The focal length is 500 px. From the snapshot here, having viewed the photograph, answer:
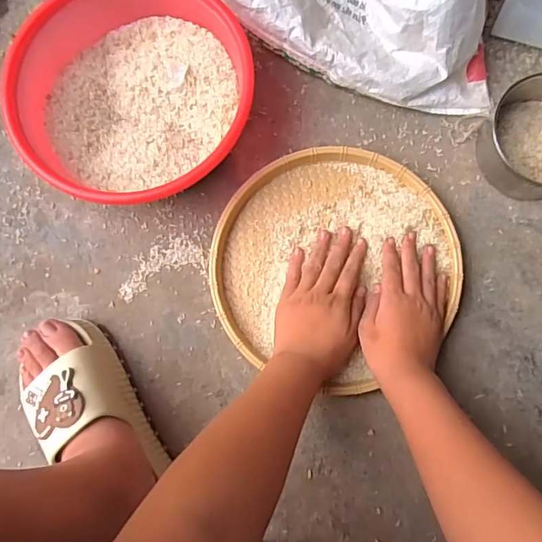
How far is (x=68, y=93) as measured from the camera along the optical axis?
1.906ft

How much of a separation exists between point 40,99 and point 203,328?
31.8 centimetres

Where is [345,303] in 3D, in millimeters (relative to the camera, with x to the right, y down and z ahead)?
(78, 34, 516)

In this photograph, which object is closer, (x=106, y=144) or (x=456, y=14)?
(x=456, y=14)

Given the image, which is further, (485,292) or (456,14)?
(485,292)

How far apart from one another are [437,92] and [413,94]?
2.8 cm

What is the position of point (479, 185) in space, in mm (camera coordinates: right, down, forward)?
(241, -99, 569)

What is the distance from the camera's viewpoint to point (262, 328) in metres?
0.552

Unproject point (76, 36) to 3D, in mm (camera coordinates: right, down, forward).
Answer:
(-227, -275, 580)

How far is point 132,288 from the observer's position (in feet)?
1.878

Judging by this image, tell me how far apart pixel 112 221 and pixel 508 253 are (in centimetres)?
45.7

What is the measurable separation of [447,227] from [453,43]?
0.195 meters

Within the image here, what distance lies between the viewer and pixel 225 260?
0.567m

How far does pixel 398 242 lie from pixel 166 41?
35.5 centimetres

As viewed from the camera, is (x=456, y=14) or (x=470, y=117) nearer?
(x=456, y=14)

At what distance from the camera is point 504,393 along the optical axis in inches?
21.03

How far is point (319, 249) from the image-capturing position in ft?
1.810

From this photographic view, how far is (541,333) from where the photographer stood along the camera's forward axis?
541mm

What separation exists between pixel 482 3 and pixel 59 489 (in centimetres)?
59.0

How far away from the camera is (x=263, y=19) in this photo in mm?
555

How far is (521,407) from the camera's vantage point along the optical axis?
53.1cm
